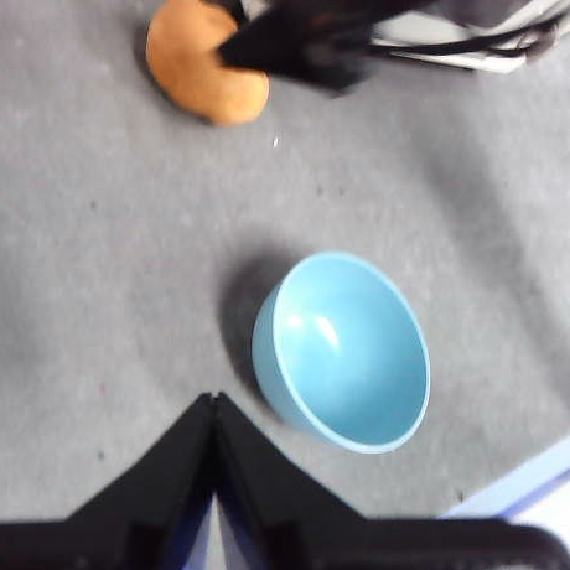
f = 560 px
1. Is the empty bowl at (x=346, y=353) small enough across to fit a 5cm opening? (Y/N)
N
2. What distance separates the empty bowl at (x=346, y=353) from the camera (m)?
In camera coordinates, the empty bowl at (x=346, y=353) has a depth of 0.38m.
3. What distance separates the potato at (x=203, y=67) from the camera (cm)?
The distance between the lens and the potato at (x=203, y=67) is 37cm.
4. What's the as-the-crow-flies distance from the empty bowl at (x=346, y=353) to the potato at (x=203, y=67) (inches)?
The direct distance between the empty bowl at (x=346, y=353) and the potato at (x=203, y=67) works out to 8in.
